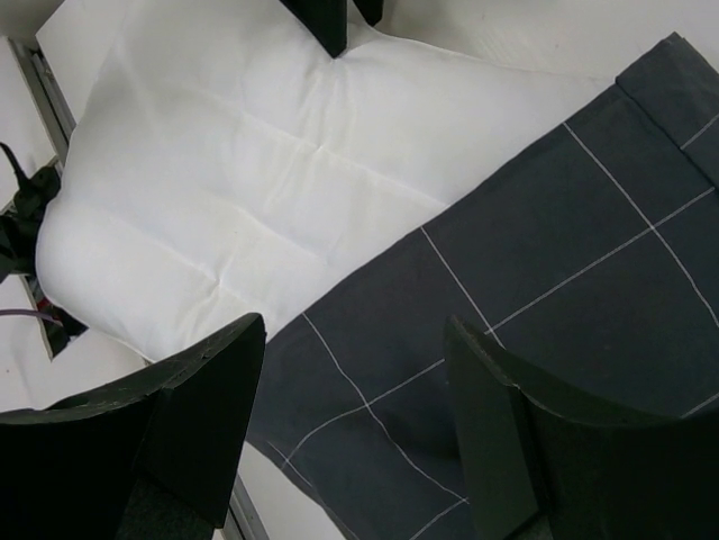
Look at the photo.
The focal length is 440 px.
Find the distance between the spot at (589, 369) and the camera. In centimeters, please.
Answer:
23 cm
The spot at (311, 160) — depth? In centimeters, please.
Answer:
31 cm
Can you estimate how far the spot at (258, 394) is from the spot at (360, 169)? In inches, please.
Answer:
7 in
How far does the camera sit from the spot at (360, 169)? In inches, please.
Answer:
12 in
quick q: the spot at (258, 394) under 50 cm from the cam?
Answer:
yes
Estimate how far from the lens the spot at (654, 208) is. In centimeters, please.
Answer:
22 cm
